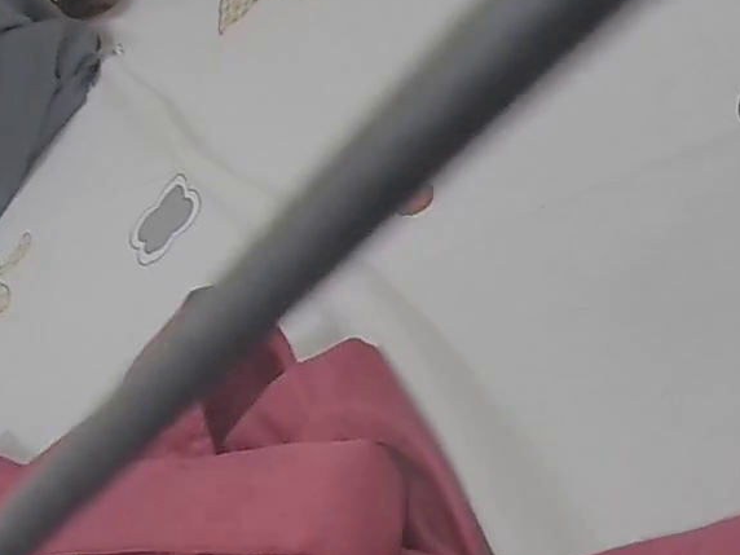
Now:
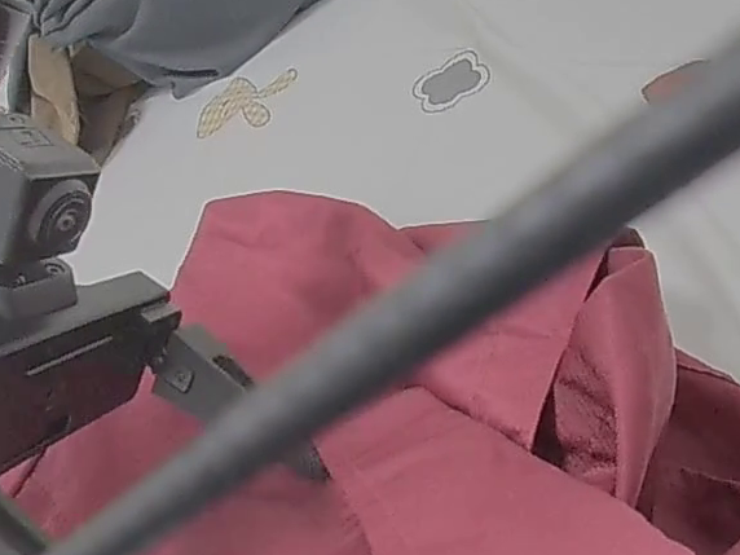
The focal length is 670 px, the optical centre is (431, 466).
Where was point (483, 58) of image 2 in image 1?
[192, 181]
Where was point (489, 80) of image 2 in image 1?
[200, 208]
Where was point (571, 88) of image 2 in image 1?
[282, 198]
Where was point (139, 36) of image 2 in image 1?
out of view
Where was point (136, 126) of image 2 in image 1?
out of view
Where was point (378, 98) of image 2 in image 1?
[99, 256]
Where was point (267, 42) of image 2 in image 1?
[7, 202]
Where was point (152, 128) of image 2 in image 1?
out of view
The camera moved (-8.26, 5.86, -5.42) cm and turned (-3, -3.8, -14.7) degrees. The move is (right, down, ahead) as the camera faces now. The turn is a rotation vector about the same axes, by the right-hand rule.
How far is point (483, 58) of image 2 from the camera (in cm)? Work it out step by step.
In image 1: (192, 181)
Lens distortion: too large to triangulate
Depth by eye: about 34.5 cm
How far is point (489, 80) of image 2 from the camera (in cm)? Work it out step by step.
In image 1: (200, 208)
Lens distortion: too large to triangulate
Depth by eye: about 33.4 cm
